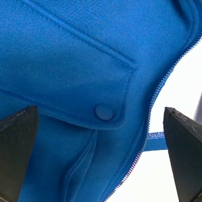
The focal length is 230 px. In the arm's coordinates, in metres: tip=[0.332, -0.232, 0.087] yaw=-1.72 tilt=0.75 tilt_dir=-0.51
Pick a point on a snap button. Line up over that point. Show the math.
Snap button: at (103, 112)
Going straight down, the gripper lands at: (87, 98)
Gap right in the picture ≈ 0.015 m
Gap up in the picture ≈ -0.013 m
Picture right, in the arm's axes = (cos(yaw), sin(yaw)) = (cos(-1.72), sin(-1.72)) = (-0.149, -0.989)
Picture up, in the arm's axes = (-sin(yaw), cos(yaw)) = (0.989, -0.149)
Move = gap right × picture right + gap up × picture up = 0.015 × (-0.149, -0.989) + (-0.013) × (0.989, -0.149) = (-0.015, -0.013) m
Target = tip + move = (0.332, -0.232) + (-0.015, -0.013) = (0.317, -0.245) m
Length of the move = √((-0.015)² + (-0.013)²) = 0.01985 m
Already lined up (within 0.02 m)? 0.01985 < 0.02, so yes
